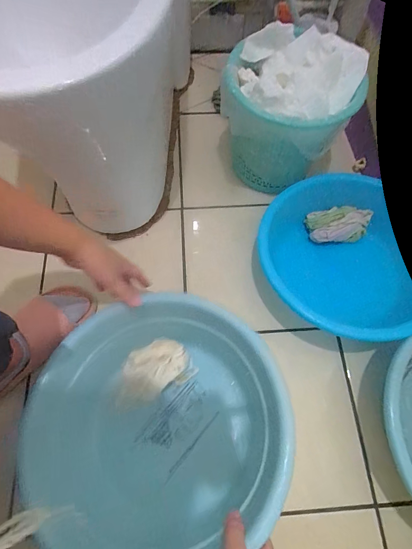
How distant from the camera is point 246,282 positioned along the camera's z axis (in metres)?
0.824

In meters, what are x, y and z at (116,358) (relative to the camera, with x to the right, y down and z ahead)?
(-0.161, 0.151, 0.556)

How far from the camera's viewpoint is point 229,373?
55.7cm

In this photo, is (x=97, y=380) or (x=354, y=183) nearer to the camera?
(x=97, y=380)

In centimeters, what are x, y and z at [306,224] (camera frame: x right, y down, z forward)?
(22.5, -11.2, 69.0)

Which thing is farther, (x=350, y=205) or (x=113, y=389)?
(x=350, y=205)

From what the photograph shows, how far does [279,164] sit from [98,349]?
1.666 feet

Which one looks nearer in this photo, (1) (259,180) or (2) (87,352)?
(2) (87,352)

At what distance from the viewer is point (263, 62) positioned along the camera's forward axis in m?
0.621

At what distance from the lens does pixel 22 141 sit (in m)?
0.431

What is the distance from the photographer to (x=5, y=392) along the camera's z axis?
1.859 feet

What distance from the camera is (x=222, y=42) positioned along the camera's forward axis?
0.907 meters

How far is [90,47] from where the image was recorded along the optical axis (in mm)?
906

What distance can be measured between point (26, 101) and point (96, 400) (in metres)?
0.455

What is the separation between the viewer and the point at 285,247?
65.2cm

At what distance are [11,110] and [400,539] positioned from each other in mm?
872

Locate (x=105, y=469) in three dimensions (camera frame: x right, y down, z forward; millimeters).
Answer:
(-164, 317, 501)

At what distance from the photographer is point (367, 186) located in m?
0.670

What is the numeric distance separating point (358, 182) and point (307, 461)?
2.017 ft

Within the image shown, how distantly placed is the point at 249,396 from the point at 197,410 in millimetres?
96

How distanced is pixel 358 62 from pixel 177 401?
69.3 centimetres
